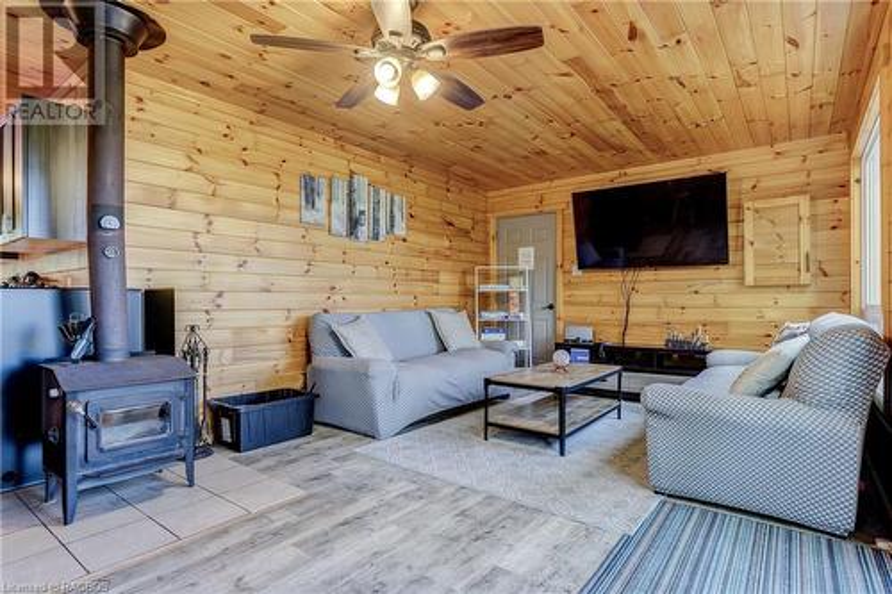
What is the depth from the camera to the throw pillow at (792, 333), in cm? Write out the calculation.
Edges: (774, 335), (810, 323)
Real size across the view ≈ 27.2 cm
Apparent size = √((810 - 774)² + (335 - 323)²) = 38 px
Focal length ≈ 480 px
Depth = focal length × real size / apparent size = 480 × 27.2 / 38 = 343.6 cm
